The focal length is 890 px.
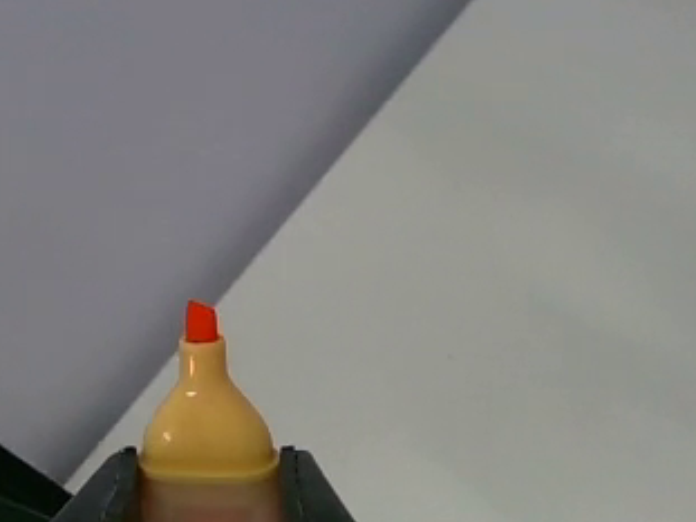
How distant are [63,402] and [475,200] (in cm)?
32.7

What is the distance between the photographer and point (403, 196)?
555mm

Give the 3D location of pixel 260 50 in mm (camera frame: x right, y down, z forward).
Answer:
(-58, -136, 590)

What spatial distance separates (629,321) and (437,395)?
0.328 feet

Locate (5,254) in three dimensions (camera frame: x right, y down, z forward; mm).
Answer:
(-222, -5, 556)

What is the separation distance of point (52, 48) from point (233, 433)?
1.461 feet

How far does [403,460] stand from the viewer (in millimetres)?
447

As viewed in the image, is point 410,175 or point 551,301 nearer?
point 551,301

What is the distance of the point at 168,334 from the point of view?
2.121 feet

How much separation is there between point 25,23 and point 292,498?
459 millimetres

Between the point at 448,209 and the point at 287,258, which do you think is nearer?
the point at 448,209

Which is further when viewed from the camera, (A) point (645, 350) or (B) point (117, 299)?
(B) point (117, 299)

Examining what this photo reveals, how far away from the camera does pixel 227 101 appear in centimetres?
59.2

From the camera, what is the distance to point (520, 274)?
469mm

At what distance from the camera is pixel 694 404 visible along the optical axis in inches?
14.90

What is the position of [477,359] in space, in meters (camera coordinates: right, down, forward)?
(0.065, 0.050, 0.456)

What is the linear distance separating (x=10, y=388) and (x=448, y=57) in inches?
14.66

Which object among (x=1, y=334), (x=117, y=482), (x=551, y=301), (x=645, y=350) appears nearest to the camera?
(x=117, y=482)

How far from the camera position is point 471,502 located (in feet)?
1.35

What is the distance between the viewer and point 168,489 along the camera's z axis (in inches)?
5.10

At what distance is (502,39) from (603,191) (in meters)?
0.15

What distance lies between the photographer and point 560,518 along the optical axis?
38.3cm

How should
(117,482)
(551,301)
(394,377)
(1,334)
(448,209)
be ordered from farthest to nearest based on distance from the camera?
(1,334), (448,209), (394,377), (551,301), (117,482)
